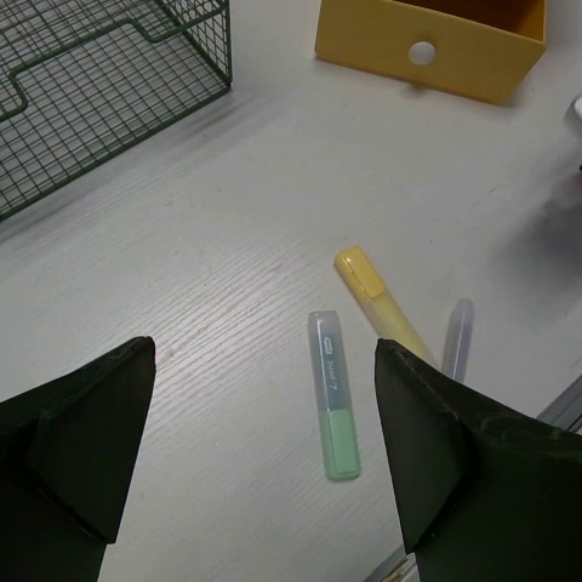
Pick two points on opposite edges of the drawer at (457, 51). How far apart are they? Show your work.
Actual size ≈ 18.8 cm
Edge pixels: (315, 51), (543, 51)
Size in pixels = 543 - 315 = 228 px
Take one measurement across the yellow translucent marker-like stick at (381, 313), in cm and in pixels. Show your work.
Actual size ≈ 2.3 cm
Edge pixels: (371, 320), (396, 304)
Size in pixels = √((396 - 371)² + (320 - 304)²) = 30 px
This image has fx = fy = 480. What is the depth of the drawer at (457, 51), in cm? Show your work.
Distance from the camera = focal length · actual size / size in pixels = 480 · 18.8 / 228 = 39.6 cm
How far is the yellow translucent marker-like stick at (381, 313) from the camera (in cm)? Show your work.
Distance from the camera = focal length · actual size / size in pixels = 480 · 2.3 / 30 = 36.8 cm
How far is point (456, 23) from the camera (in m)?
0.374
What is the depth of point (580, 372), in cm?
36.2
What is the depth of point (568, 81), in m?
0.453
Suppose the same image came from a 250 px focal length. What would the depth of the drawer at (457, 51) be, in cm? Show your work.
Distance from the camera = focal length · actual size / size in pixels = 250 · 18.8 / 228 = 20.6 cm
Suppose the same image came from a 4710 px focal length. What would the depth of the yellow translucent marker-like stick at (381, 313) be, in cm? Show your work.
Distance from the camera = focal length · actual size / size in pixels = 4710 · 2.3 / 30 = 361.1 cm
